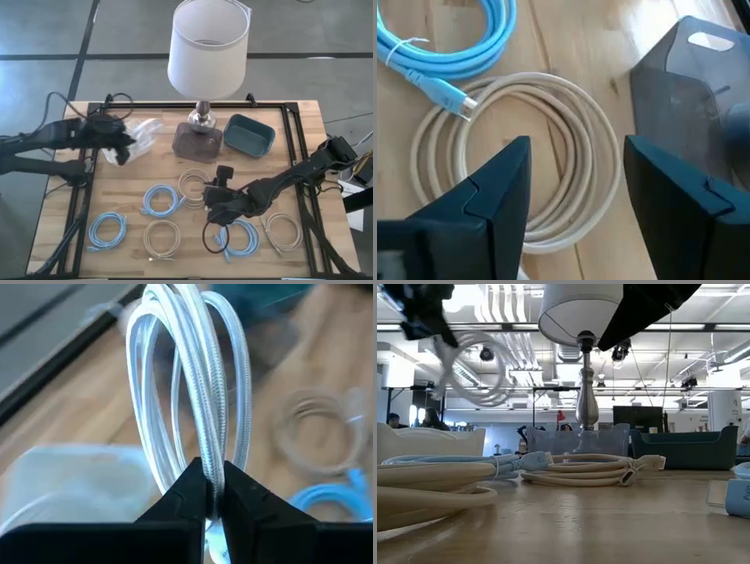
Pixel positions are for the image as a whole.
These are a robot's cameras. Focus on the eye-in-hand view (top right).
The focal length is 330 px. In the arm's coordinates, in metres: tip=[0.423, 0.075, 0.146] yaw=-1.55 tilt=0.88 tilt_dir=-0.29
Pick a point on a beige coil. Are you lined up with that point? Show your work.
Beige coil: at (578, 160)
Going straight down, the gripper lands at: (494, 211)
Gap right in the image ≈ 0.072 m
Gap up in the image ≈ 0.048 m
Image right, in the arm's axes = (cos(yaw), sin(yaw)) = (cos(-1.55), sin(-1.55)) = (0.021, -1.000)
Image up, in the arm's axes = (-sin(yaw), cos(yaw)) = (1.000, 0.021)
Move = gap right * image right + gap up * image up = 0.072 * (0.021, -1.000) + 0.048 * (1.000, 0.021) = (0.050, -0.071) m
New position = tip + move = (0.423, 0.075) + (0.050, -0.071) = (0.473, 0.004) m
Distance to move = sqrt(0.050^2 + (-0.071)^2) = 0.087 m
Lined up (within 0.02 m)? 0.087 >= 0.02, so no
